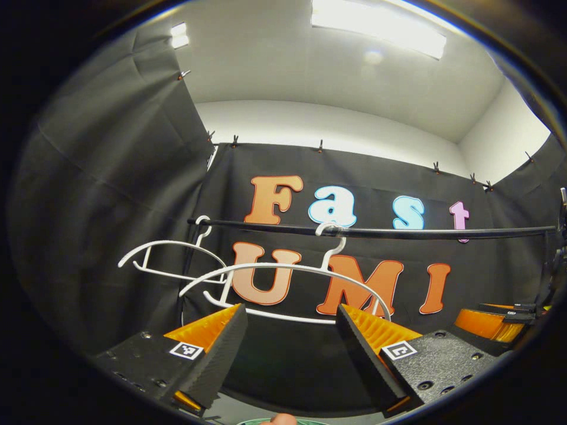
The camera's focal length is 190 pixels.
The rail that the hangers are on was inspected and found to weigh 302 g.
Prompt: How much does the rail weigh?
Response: 302 g

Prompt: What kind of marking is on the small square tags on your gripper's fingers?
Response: A black-and-white fiducial pattern

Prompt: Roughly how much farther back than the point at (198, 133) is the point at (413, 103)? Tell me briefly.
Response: Around 60.2 cm deeper.

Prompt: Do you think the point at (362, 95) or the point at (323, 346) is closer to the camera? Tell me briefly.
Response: the point at (323, 346)

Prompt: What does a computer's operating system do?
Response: It manages the computer's hardware and lets other programs run on it.

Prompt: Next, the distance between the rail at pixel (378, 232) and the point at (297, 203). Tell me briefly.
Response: approx 60.8 cm

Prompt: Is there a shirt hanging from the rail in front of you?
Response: No, there is no shirt on the rail.

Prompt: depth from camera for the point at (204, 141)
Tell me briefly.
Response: Looks like 91.5 cm.

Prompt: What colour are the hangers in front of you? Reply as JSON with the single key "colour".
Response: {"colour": "white"}

